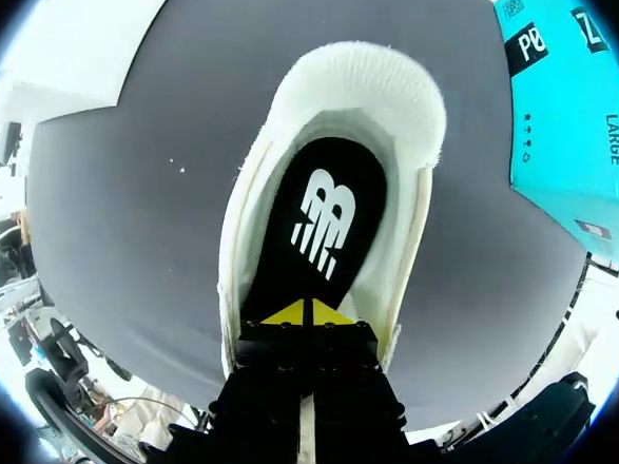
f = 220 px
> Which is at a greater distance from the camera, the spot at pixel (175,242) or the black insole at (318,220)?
the spot at pixel (175,242)
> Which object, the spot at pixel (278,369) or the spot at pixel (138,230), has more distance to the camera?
the spot at pixel (138,230)
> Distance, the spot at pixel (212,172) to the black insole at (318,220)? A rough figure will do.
~9 centimeters
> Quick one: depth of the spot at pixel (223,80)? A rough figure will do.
~14 centimeters
